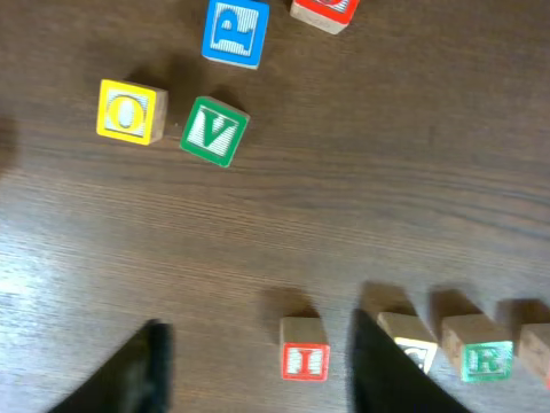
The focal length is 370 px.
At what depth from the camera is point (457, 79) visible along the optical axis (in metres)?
0.227

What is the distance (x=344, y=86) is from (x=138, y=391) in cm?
20.1

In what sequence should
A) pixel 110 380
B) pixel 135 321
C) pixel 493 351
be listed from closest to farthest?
pixel 110 380 → pixel 493 351 → pixel 135 321

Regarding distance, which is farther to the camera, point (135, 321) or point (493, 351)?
point (135, 321)

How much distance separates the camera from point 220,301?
0.266 meters

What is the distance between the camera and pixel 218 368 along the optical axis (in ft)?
0.929

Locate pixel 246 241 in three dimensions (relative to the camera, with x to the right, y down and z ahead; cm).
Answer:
(-2.0, 2.4, 25.3)

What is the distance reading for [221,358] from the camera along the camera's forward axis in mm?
280

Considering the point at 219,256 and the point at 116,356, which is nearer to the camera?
the point at 116,356

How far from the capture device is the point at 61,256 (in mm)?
253

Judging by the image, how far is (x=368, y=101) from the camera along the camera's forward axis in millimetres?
229

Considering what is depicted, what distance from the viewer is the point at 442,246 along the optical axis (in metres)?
0.257

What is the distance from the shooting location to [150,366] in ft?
0.248

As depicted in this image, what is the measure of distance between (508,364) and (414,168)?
13.9cm

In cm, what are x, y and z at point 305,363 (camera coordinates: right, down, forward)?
(1.9, 10.2, 24.5)

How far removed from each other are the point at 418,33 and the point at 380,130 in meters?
0.057

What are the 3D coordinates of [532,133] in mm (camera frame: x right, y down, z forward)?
(156, -44, 237)

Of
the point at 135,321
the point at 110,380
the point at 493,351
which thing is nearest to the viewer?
the point at 110,380

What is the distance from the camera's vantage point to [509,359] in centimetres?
24.6

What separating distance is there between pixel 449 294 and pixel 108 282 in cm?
24.2

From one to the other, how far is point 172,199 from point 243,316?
10.0 centimetres

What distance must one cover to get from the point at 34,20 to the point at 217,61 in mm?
115
